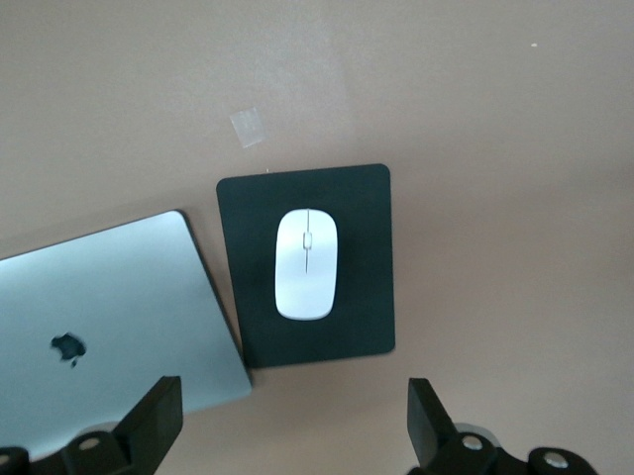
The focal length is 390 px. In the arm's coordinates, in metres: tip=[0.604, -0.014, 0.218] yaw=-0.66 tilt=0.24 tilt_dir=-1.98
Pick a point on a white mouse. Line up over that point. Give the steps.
White mouse: pixel (307, 232)
Going straight down, the gripper lands at: (295, 237)
Error right in the image ≈ 0.011 m
Error up in the image ≈ 0.005 m
Image right, in the arm's axes = (cos(yaw), sin(yaw)) = (cos(-0.66), sin(-0.66)) = (0.790, -0.613)
Image up, in the arm's axes = (-sin(yaw), cos(yaw)) = (0.613, 0.790)
Move = error right × image right + error up × image up = 0.011 × (0.790, -0.613) + 0.005 × (0.613, 0.790) = (0.012, -0.003) m
Target = tip + move = (0.604, -0.014) + (0.012, -0.003) = (0.616, -0.017) m
Length of the move = √(0.012² + (-0.003)²) = 0.012 m
Lined up before moving (within 0.02 m)? 0.012 < 0.02, so yes
